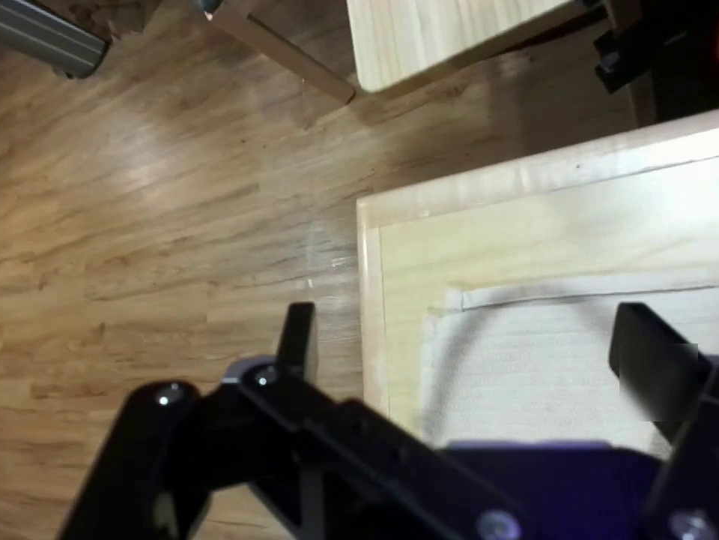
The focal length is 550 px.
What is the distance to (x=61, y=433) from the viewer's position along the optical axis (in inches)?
76.73

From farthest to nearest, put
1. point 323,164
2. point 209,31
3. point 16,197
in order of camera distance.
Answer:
point 16,197 > point 209,31 > point 323,164

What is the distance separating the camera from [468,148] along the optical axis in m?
1.194

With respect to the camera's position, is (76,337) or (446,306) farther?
(76,337)

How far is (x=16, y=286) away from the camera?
2288 millimetres

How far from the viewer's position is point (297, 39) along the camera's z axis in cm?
151.2

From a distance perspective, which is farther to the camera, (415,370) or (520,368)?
(415,370)

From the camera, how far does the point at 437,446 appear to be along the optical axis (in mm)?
283

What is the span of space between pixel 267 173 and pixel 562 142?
31.59 inches

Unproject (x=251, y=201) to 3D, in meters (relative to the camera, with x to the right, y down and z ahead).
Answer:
(-0.307, -0.195, 1.562)

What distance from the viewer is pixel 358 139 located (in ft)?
4.502

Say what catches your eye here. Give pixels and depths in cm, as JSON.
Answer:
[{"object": "wooden floor", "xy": [144, 300], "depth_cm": 178.2}]

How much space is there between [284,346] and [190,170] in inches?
67.62

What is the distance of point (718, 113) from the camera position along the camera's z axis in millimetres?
240

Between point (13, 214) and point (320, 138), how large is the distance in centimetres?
167.1

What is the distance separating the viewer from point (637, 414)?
0.234 metres

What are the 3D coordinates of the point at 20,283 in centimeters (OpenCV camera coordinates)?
(-138.5, 5.7, 226.6)

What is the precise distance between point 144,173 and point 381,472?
6.438 feet
